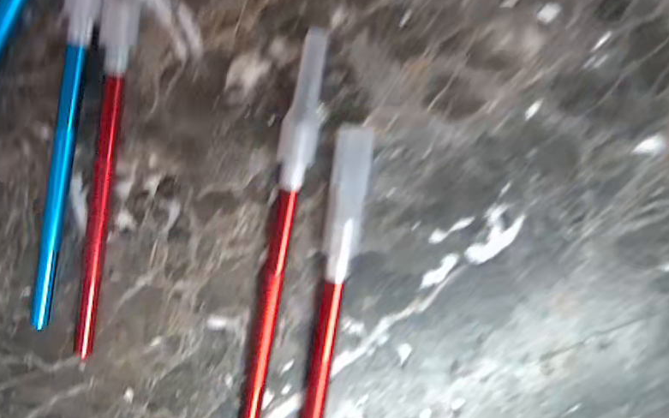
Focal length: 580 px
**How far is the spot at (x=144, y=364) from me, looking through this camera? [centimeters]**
20.3cm.

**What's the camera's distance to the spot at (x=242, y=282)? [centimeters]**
20.6cm.

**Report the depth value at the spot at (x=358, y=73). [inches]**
8.1in.

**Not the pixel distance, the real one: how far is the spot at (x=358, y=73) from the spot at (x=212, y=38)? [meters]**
0.051m.

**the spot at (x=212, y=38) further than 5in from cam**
Yep.

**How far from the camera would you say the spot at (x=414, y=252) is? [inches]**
8.4in.

